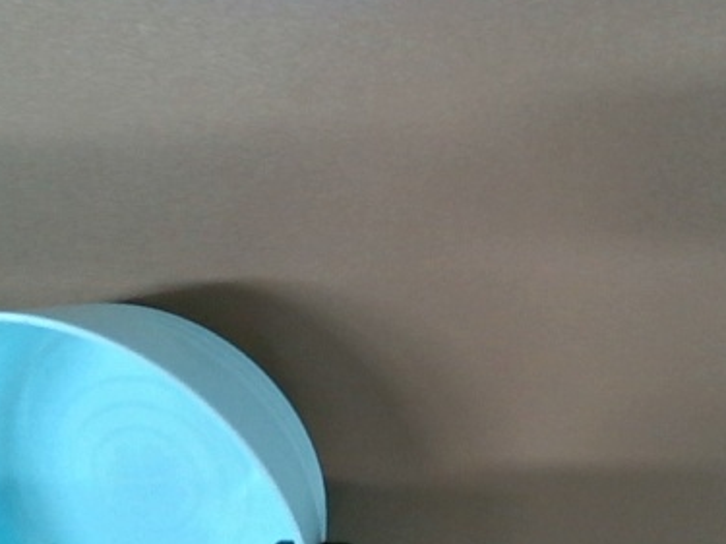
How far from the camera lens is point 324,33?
157 mm

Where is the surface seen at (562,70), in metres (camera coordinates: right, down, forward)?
(0.039, -0.039, 0.147)

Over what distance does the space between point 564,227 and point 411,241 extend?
3.2 cm

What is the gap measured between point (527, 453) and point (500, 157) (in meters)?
0.07

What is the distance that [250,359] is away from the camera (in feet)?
0.59

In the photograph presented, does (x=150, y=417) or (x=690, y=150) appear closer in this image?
(x=690, y=150)

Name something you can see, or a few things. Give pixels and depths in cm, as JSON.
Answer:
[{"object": "blue bowl", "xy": [35, 488], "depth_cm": 19.3}]

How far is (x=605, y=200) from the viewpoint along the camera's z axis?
0.15 metres

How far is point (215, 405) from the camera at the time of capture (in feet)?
0.45

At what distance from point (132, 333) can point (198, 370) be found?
0.01m

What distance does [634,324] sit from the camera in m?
0.16

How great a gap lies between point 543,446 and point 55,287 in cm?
12.6

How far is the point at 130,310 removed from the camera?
0.17 meters

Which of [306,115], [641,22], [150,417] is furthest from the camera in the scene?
[150,417]

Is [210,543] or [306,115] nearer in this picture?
[306,115]

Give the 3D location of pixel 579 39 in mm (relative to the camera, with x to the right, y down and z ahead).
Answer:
(41, -44, 145)

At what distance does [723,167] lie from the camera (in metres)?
0.14

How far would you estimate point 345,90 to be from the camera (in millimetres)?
159
